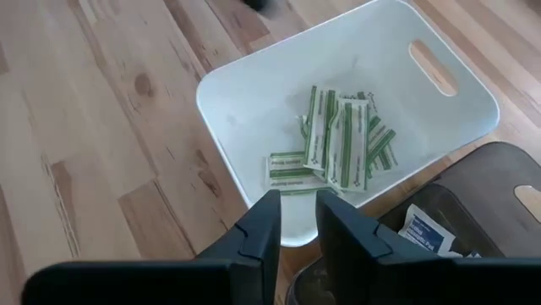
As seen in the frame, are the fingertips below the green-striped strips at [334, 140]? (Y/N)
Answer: Y.
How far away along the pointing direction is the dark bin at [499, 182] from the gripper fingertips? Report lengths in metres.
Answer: 0.081 m or so.
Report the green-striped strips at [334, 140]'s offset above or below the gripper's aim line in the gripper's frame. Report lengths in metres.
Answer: Go 0.025 m down.
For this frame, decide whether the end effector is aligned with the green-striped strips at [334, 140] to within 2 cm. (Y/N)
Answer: N.
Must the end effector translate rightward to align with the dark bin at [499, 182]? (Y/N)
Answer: Y.
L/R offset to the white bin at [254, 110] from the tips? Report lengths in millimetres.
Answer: About 31 mm to the left.
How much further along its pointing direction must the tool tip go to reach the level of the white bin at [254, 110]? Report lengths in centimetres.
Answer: 17.3 cm ahead.
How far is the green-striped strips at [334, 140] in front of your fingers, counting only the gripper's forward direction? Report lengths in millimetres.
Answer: Close to 152 mm.
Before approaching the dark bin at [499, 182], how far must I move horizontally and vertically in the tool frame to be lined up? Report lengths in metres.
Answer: Shift 0.152 m to the right and 0.034 m down.
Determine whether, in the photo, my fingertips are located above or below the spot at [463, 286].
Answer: The fingertips appear above the spot at [463, 286] in the photo.
